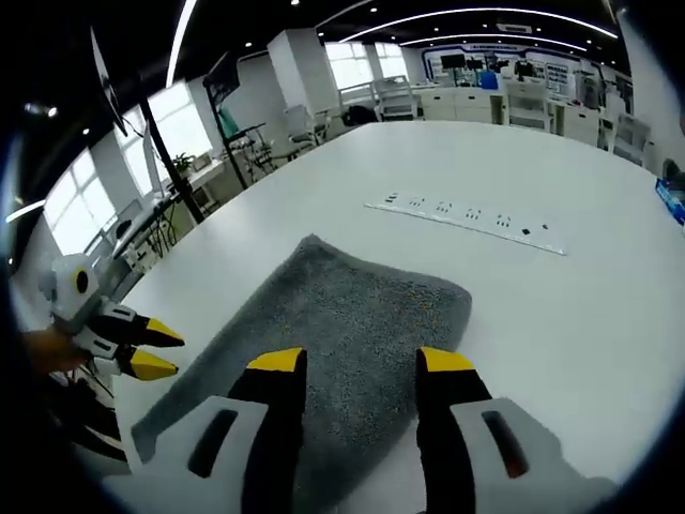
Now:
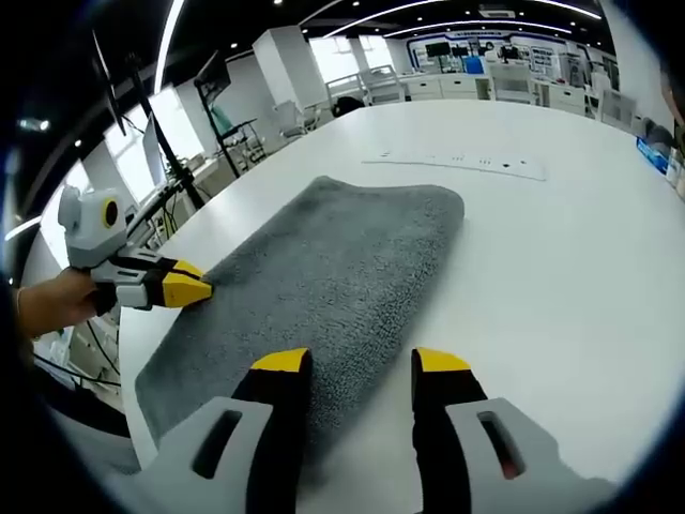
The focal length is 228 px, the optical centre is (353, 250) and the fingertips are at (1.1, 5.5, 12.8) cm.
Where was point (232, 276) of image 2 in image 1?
[216, 361]
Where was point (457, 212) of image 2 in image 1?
[462, 316]
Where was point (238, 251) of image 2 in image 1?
[219, 335]
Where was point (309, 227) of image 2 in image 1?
[293, 310]
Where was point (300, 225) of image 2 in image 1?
[283, 303]
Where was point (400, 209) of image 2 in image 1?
[399, 300]
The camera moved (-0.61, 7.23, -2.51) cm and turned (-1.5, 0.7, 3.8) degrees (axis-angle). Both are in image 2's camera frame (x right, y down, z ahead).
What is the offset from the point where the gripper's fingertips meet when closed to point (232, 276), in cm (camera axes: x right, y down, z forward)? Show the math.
Same point in image 1: (216, 361)
Lens distortion: too large to triangulate
Depth by eye ≈ 19.1 cm
Right of the camera ≈ -11.4 cm
Down from the camera ≈ 2.5 cm
Offset = (right, down, depth) − fingertips = (-11.4, 2.5, 19.1) − (1.1, 5.5, 12.8) = (-12.5, -3.0, 6.3) cm
Between the fingers? no
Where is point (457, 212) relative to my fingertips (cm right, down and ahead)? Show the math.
Same point in image 1: (462, 316)
Lens distortion: too large to triangulate
Depth by eye ≈ 16.9 cm
Right of the camera ≈ 8.4 cm
Down from the camera ≈ -3.1 cm
Offset = (right, down, depth) − fingertips = (8.4, -3.1, 16.9) − (1.1, 5.5, 12.8) = (7.3, -8.6, 4.1) cm
Between the fingers? no
